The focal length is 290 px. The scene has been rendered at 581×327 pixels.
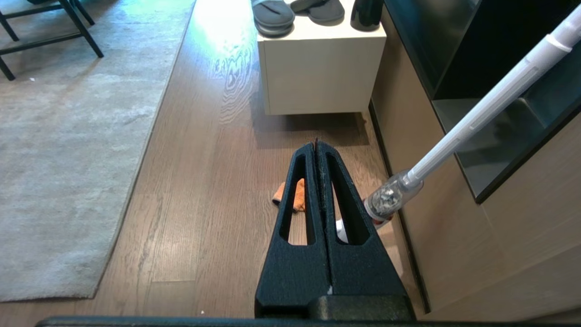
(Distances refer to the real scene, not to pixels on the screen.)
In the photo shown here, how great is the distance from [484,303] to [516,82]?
384 mm

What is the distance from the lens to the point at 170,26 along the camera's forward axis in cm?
167.9

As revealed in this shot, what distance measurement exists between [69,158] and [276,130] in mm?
799

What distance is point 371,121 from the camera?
121.8 centimetres

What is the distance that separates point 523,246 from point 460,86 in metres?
0.38

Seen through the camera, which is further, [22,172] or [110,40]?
[110,40]

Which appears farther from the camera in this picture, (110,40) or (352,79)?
(110,40)

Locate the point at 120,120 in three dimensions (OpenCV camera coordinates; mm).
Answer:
(-700, -176, 1220)

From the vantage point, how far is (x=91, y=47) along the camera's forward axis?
1.55 m

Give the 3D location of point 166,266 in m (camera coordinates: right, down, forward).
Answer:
(-0.357, 0.309, 0.861)

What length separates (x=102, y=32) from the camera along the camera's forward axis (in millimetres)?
1643

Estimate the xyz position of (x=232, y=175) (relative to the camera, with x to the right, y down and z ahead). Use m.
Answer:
(-0.196, 0.047, 1.052)

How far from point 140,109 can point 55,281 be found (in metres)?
0.72

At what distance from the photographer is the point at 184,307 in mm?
792

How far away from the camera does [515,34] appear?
58.3cm

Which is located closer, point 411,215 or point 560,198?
point 560,198

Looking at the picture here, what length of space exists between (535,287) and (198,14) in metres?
1.95

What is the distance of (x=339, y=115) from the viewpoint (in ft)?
4.06

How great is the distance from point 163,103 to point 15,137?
58.4 centimetres

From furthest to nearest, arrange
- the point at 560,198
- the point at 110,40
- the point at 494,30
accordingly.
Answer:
the point at 110,40, the point at 494,30, the point at 560,198

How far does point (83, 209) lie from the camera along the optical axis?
97.1cm

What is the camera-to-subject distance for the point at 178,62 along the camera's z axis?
1469 mm

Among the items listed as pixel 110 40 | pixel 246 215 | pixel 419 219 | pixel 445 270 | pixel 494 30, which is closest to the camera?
pixel 494 30
